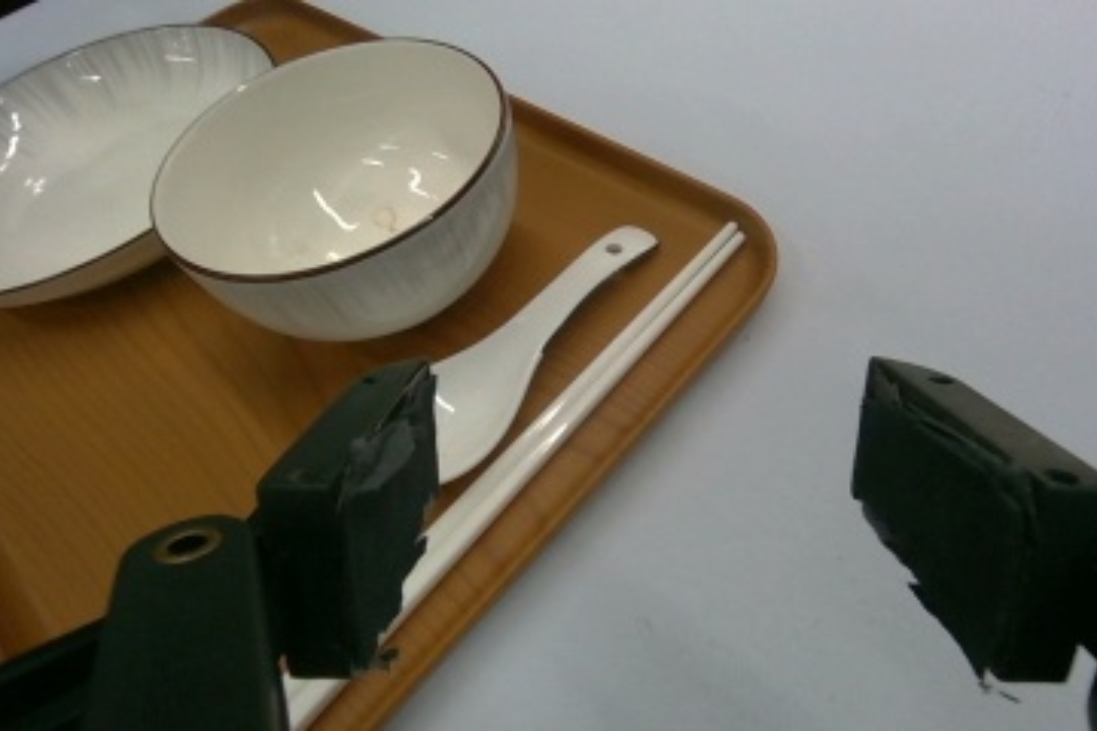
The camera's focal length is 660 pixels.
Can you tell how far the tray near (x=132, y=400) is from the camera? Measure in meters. Measured from the camera, the tray near (x=132, y=400) is 0.247 m away.
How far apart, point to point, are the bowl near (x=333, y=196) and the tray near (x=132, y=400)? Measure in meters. A string stretched from the bowl near (x=333, y=196) to the tray near (x=132, y=400) would measure 0.107 m.
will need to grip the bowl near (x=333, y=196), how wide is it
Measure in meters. In reality, the bowl near (x=333, y=196) is 0.107 m wide.
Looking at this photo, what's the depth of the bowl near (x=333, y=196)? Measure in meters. The range from the camera to the bowl near (x=333, y=196) is 0.255 m.
